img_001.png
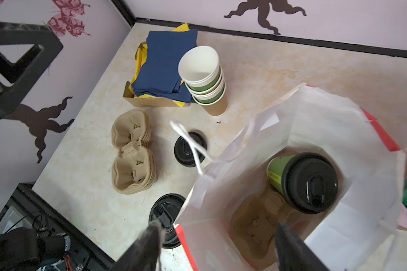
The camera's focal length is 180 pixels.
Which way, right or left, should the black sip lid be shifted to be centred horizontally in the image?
left

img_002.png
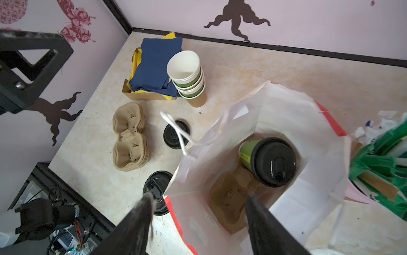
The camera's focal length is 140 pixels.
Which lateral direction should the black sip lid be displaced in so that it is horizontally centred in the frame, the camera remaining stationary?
left

